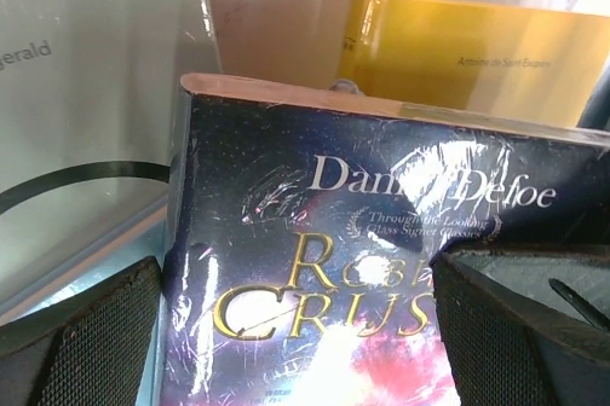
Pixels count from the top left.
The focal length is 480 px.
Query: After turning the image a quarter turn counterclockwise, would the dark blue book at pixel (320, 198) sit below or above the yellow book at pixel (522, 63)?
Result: below
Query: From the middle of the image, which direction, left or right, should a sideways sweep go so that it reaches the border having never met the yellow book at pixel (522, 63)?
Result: left
